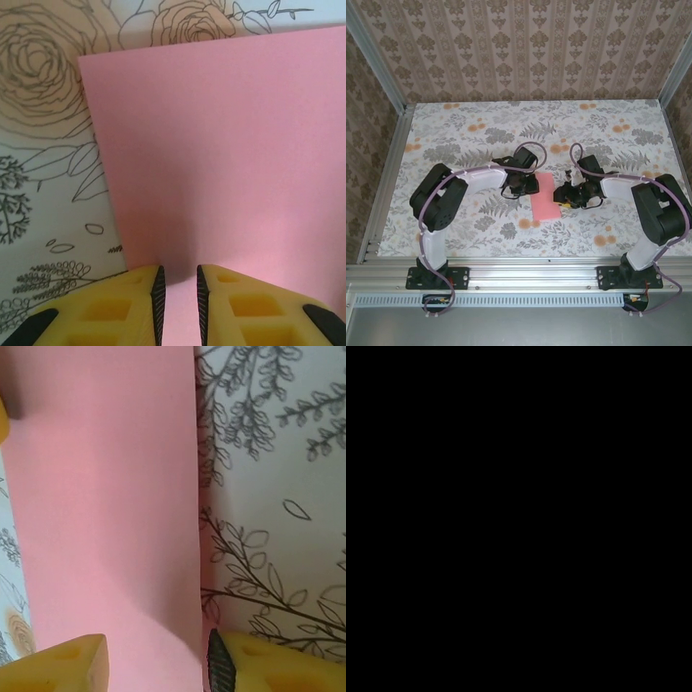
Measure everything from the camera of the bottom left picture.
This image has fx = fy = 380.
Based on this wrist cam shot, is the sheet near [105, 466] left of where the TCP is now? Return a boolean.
True
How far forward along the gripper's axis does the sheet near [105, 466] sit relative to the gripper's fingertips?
3.0 centimeters.
